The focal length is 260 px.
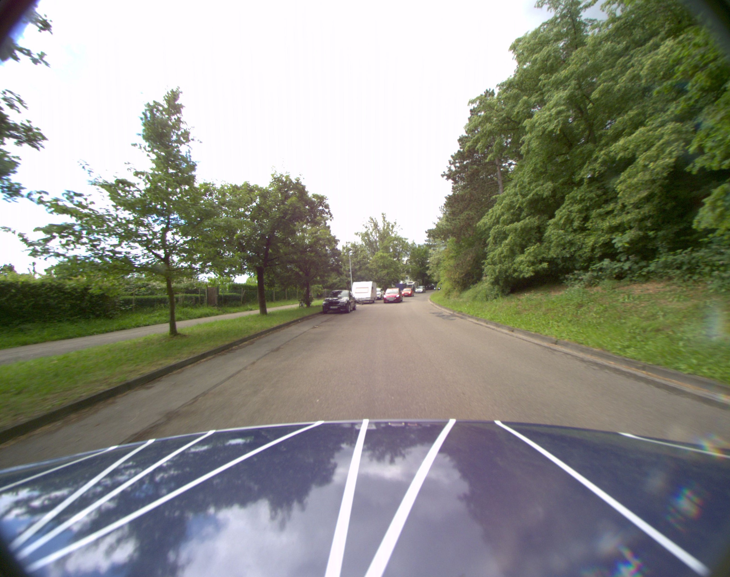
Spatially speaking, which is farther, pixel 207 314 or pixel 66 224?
pixel 207 314

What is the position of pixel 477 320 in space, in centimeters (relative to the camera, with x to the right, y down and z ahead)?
(527, 137, 1212)

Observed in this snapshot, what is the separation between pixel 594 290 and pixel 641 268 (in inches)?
58.7

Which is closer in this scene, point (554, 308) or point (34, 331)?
point (554, 308)

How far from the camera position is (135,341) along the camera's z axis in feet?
33.2

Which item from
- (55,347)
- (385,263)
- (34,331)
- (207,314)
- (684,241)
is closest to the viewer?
(684,241)

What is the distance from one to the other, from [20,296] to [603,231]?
73.4ft

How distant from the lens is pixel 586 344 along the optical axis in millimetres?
6225

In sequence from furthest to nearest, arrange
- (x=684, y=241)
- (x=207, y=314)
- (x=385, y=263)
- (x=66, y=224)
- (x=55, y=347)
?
(x=385, y=263)
(x=207, y=314)
(x=55, y=347)
(x=684, y=241)
(x=66, y=224)

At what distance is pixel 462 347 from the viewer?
798 cm

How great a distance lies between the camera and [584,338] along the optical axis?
257 inches

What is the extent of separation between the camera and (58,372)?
202 inches

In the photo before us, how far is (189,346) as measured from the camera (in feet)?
24.7

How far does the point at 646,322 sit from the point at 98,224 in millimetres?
13899

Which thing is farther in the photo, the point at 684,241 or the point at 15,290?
the point at 15,290

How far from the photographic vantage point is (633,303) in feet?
24.4

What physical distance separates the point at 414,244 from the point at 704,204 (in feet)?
213

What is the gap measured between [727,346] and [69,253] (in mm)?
13400

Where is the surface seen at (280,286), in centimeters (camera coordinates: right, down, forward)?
(-690, -41, 2066)

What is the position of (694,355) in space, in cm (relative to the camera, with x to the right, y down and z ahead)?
(578, 112, 452)

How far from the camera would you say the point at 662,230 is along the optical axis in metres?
7.60

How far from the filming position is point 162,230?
25.0 feet

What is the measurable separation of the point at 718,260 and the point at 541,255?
5716 mm
